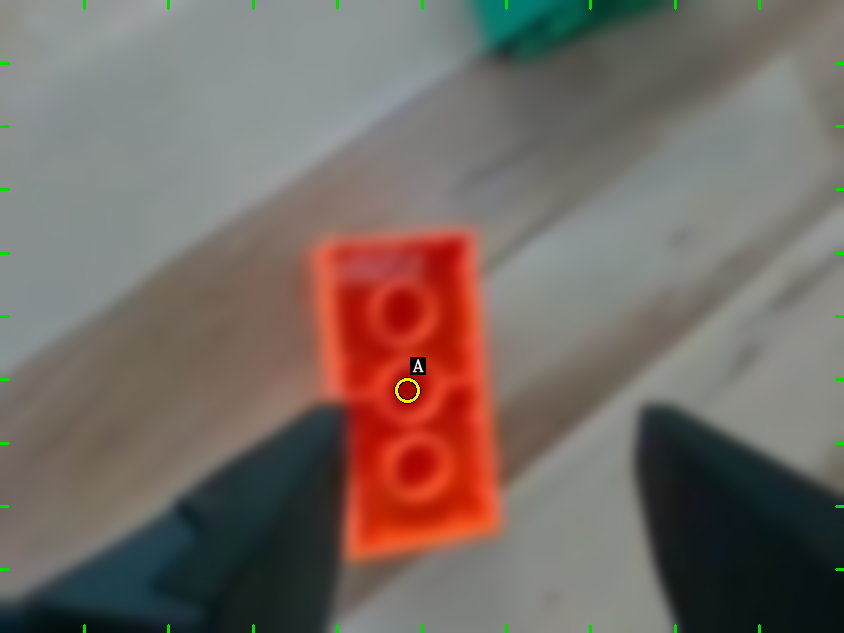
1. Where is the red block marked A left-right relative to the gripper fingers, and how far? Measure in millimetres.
That's 15 millimetres to the left.
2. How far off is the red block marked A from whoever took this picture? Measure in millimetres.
The camera is 171 millimetres from the red block marked A.
